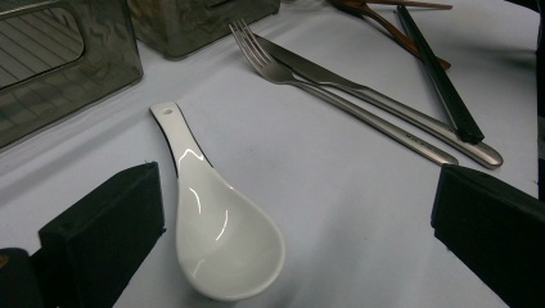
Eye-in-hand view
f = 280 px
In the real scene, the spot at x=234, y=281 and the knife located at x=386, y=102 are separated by 17.3 centimetres, point to point.
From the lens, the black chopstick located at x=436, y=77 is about 24.1 centimetres away.
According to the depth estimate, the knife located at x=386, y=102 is 21.3 centimetres from the camera.
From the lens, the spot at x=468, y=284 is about 13.6 centimetres away.
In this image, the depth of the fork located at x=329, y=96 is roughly 21.0 centimetres.
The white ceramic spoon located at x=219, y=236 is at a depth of 12.5 centimetres.
